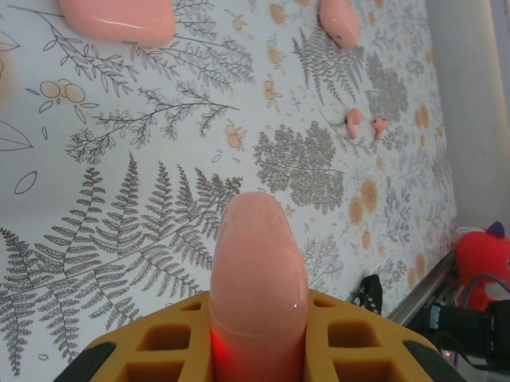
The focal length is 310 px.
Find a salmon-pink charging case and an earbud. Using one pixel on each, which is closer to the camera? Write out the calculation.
Salmon-pink charging case: at (144, 23), depth ≈ 16.8 cm
Earbud: at (379, 123), depth ≈ 39.2 cm
Compare the depths: 16.8 < 39.2
Closer: salmon-pink charging case
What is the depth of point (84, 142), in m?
0.158
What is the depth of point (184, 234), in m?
0.193
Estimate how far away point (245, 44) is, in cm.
24.7
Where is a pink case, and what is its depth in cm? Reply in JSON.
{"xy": [339, 16], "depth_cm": 32.1}
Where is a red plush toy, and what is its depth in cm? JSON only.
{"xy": [482, 251], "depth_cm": 53.7}
